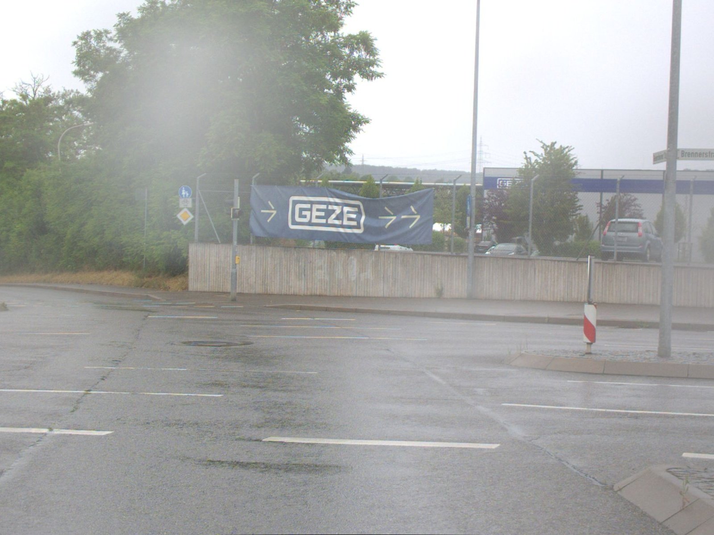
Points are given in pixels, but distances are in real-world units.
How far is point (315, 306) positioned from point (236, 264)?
919 cm

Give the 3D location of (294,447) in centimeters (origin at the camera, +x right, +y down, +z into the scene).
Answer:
(-47, 135, 1148)

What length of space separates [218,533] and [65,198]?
230 ft

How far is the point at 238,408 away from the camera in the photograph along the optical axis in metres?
14.2

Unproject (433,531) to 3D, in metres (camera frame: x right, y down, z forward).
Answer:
(0.41, 1.42, 8.29)

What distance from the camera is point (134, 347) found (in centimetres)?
2267

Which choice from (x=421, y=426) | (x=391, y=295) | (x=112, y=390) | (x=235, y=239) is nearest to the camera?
(x=421, y=426)

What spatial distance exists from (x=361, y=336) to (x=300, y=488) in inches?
668

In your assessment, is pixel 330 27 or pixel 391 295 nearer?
pixel 391 295

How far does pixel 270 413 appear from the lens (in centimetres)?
1382

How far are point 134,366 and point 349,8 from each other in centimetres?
3297

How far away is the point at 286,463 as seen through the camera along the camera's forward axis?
10.8 m

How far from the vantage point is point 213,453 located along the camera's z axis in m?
11.3

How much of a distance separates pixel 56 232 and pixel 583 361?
63.4 meters

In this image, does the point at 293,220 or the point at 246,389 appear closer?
the point at 246,389

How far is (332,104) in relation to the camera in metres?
47.7

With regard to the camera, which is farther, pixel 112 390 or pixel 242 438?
pixel 112 390

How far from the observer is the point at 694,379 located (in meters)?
18.5

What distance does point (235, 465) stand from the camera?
35.6 ft

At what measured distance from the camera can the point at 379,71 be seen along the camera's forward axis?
5054cm

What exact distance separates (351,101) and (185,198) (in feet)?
22.1

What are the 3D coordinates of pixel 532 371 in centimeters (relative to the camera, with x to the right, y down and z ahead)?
(218, 128, 1906)

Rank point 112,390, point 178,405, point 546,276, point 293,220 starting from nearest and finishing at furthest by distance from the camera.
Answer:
1. point 178,405
2. point 112,390
3. point 546,276
4. point 293,220
